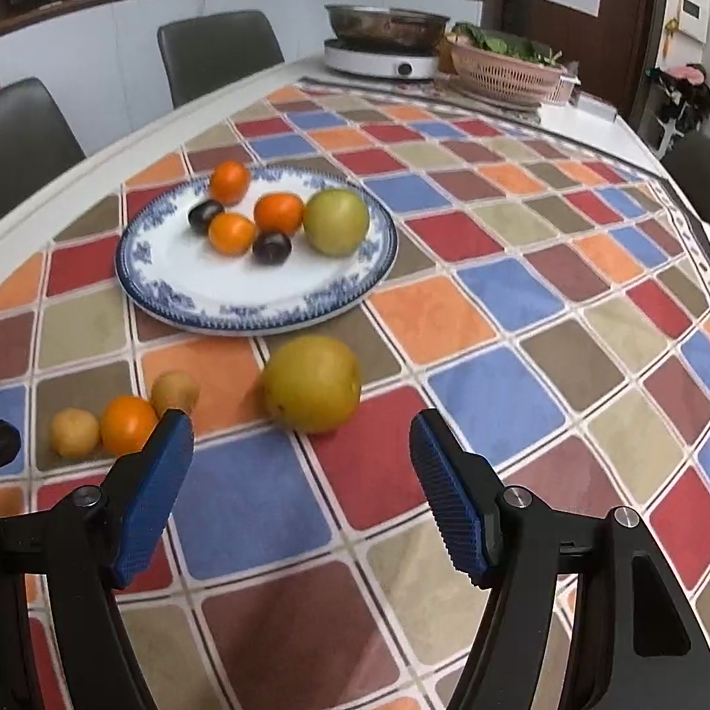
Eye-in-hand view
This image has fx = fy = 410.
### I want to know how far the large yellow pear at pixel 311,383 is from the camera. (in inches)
around 7.1 inches

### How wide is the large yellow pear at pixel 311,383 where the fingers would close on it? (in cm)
around 4.8 centimeters

